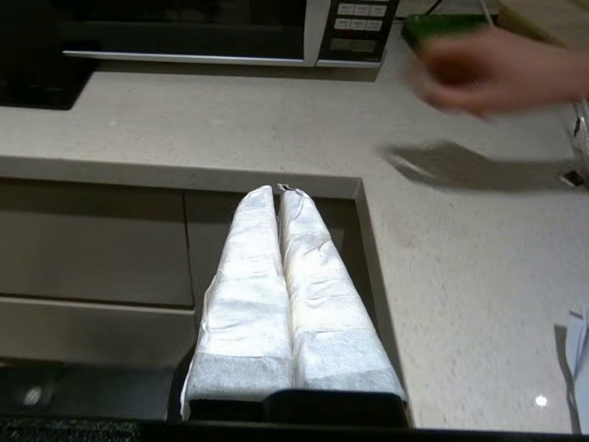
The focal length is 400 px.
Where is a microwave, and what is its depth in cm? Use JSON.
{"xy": [269, 32], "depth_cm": 56.2}
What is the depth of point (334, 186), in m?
0.495
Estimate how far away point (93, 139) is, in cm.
53.6
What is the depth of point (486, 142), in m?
0.536
